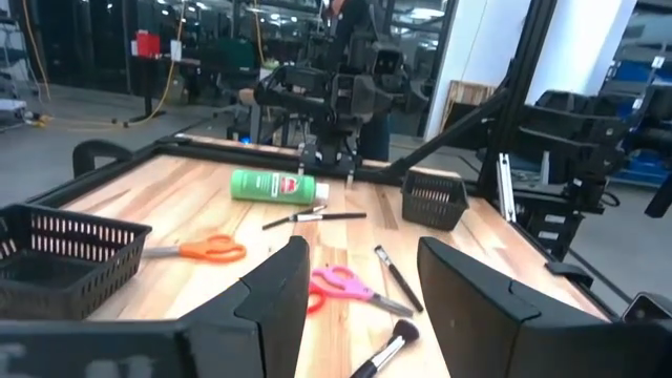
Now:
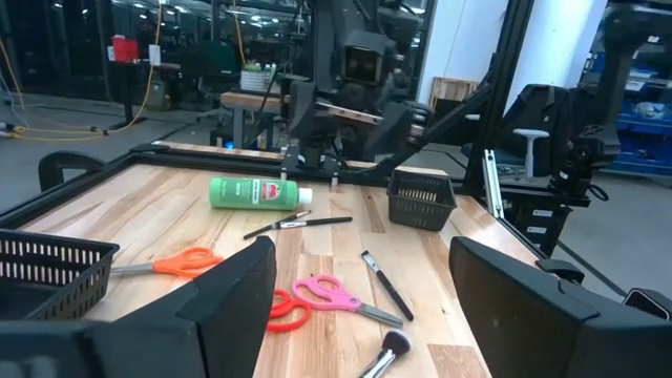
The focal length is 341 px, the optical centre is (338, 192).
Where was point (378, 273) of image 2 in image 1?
[390, 267]
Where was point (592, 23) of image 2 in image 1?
[617, 31]
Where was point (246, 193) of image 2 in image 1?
[265, 186]
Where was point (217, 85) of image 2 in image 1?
[235, 82]
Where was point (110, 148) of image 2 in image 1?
[130, 140]
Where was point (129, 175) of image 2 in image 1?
[155, 165]
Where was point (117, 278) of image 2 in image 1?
[146, 258]
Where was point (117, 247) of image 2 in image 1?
[149, 229]
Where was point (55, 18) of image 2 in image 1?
[81, 11]
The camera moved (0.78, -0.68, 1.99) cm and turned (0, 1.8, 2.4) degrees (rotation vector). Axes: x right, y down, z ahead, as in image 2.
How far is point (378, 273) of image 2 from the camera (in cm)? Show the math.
Same point in image 1: (390, 267)
Lens distortion: small
Without the rotation = (390, 267) rotated by (0, -1.8, -2.4) degrees = (382, 265)
Disparity in y = 265 - 273 = -8 px, too small to triangulate
Estimated depth ≈ 42.1 cm
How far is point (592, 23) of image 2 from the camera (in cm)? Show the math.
Same point in image 1: (617, 31)
Lens distortion: small
Without the rotation = (617, 31) rotated by (0, -1.8, -2.4) degrees = (593, 24)
Disparity in x = 593 - 592 = 1 px, too small to triangulate
Estimated depth ≈ 312.1 cm
